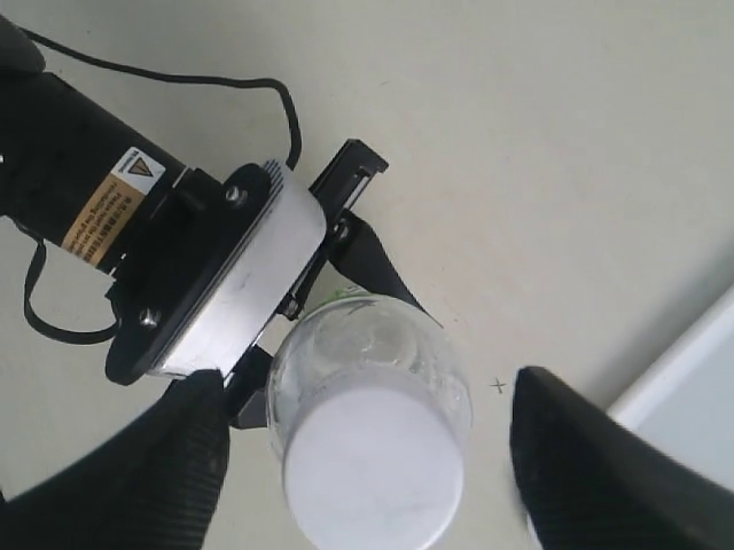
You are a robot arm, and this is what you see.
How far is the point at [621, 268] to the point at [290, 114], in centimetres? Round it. My estimate is 23 cm.
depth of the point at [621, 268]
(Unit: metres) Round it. It's roughly 0.33 m from the lens.
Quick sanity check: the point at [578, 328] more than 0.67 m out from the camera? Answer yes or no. no
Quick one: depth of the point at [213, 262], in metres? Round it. Somewhere near 0.16 m.
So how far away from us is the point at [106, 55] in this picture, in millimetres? It's roughly 394 mm from the lens.
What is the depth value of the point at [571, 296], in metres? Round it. I'd say 0.33 m.
